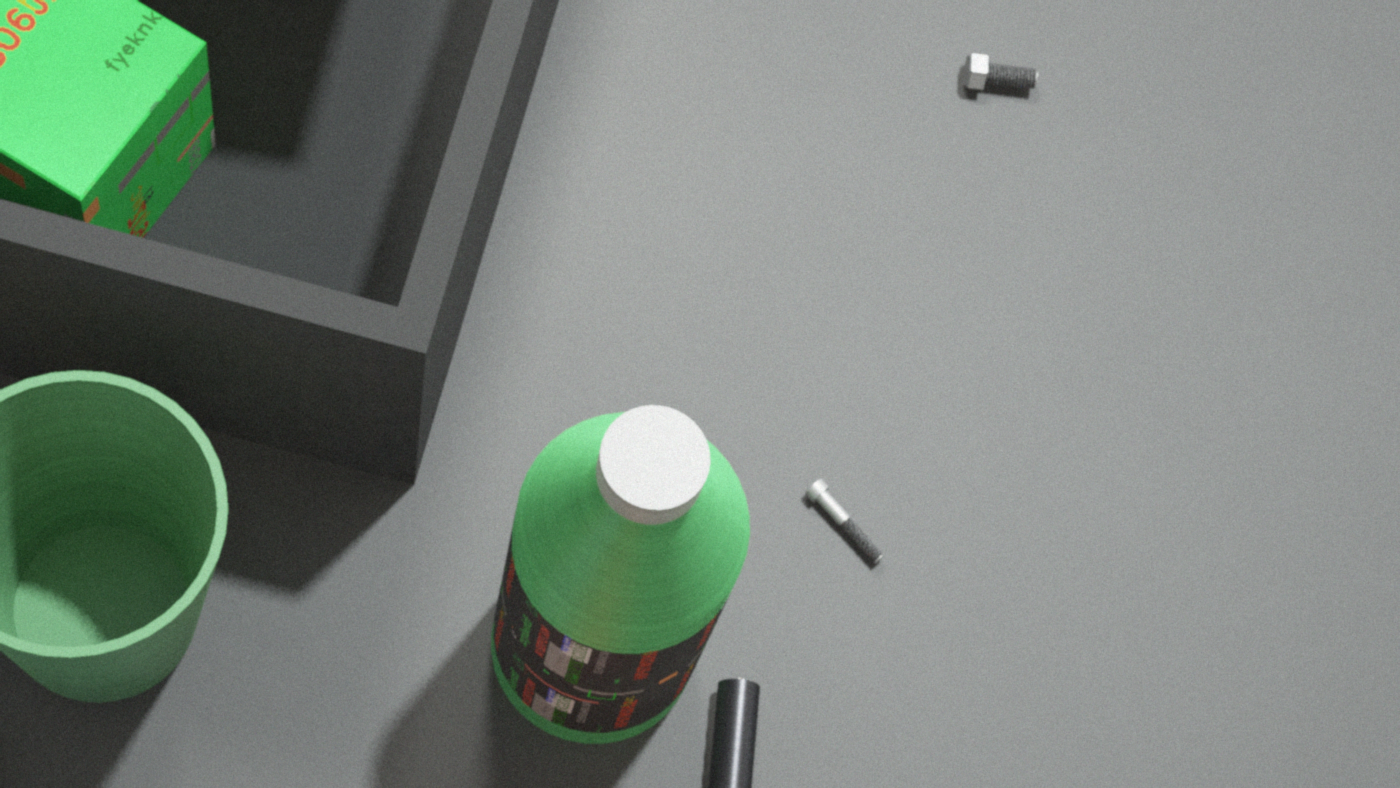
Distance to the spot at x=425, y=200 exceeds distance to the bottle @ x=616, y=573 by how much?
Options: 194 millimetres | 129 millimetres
194 millimetres
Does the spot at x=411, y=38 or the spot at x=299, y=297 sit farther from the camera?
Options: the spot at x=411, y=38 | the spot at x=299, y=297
the spot at x=411, y=38
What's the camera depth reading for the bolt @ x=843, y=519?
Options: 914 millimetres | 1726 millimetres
914 millimetres
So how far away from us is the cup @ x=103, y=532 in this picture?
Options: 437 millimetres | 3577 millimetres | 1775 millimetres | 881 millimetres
881 millimetres
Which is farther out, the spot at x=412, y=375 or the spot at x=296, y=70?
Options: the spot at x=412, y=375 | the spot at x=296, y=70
the spot at x=296, y=70
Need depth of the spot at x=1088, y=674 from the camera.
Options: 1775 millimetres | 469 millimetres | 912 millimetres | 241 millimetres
912 millimetres
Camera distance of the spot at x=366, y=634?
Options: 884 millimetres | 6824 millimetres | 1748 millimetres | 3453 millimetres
884 millimetres
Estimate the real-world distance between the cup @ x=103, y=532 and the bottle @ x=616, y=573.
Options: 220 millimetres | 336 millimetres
220 millimetres
